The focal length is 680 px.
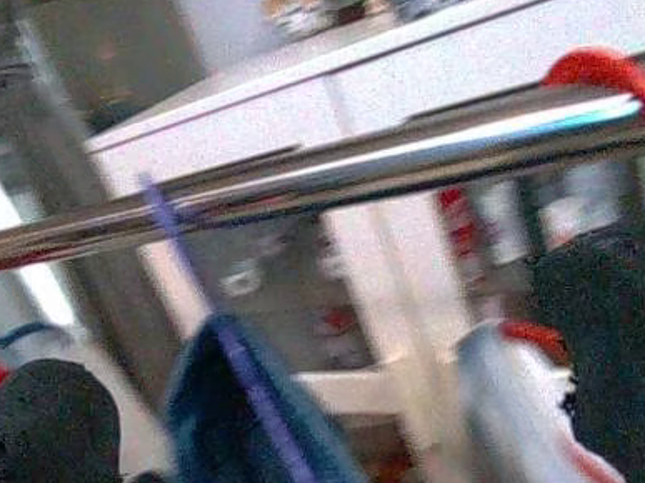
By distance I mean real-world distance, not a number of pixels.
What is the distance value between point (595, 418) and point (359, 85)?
55.3cm

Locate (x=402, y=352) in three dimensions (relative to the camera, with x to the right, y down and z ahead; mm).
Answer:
(89, 125, 763)

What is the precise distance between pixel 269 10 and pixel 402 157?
2.659 ft

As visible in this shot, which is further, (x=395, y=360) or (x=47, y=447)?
(x=395, y=360)

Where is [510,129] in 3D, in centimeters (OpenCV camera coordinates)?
(5.0, -3.0, 18.5)

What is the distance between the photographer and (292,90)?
651 millimetres

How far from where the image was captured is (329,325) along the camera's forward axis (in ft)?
2.814

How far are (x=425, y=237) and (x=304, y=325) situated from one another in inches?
9.70

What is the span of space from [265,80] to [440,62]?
6.68 inches

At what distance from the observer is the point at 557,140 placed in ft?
0.595

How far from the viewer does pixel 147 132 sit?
753 mm

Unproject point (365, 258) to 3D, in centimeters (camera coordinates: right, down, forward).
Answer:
(4.4, 1.9, 71.2)

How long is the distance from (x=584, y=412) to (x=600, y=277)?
0.78 inches

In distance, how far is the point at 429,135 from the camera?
0.198 metres

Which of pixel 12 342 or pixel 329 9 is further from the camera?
pixel 329 9

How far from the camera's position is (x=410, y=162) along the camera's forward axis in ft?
0.665

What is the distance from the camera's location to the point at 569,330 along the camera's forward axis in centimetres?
9.9

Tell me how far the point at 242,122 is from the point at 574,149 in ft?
1.762

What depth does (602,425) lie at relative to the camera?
3.59 inches

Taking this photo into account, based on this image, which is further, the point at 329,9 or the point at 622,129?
the point at 329,9

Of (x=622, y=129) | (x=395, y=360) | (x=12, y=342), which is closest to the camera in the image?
(x=622, y=129)

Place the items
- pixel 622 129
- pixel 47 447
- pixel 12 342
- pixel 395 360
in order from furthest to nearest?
1. pixel 395 360
2. pixel 12 342
3. pixel 622 129
4. pixel 47 447

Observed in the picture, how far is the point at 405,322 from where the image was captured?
73.9 cm
